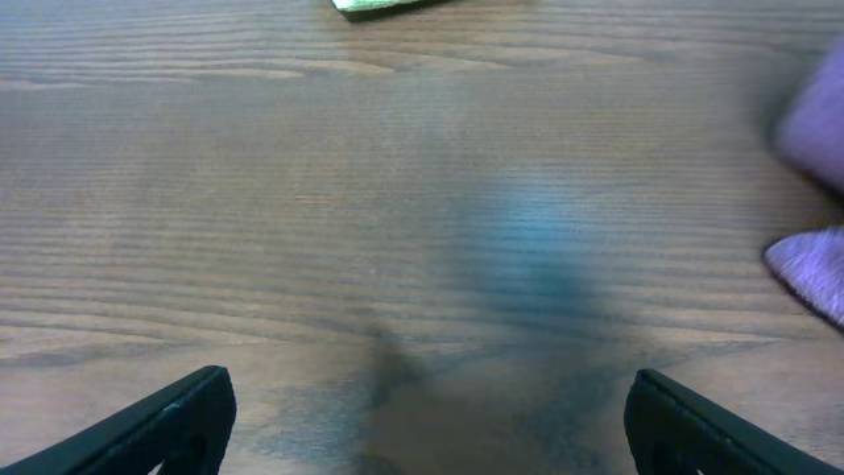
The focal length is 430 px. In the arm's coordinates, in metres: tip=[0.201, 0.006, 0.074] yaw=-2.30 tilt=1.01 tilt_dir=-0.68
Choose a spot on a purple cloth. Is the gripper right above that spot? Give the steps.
Purple cloth: pixel (805, 257)
Where the gripper would land: (436, 437)
Offset right in the picture ≈ 0.166 m
Offset up in the picture ≈ 0.072 m
Picture right, in the arm's axes = (cos(yaw), sin(yaw)) = (cos(-2.30), sin(-2.30)) = (-0.666, -0.746)
Picture up, in the arm's axes = (-sin(yaw), cos(yaw)) = (0.746, -0.666)
Move = offset right * picture right + offset up * picture up = 0.166 * (-0.666, -0.746) + 0.072 * (0.746, -0.666) = (-0.057, -0.172) m
New position = tip + move = (0.201, 0.006) + (-0.057, -0.172) = (0.144, -0.166) m
Distance to move = sqrt((-0.057)^2 + (-0.172)^2) = 0.181 m
Lined up (within 0.02 m)? 0.181 >= 0.02, so no
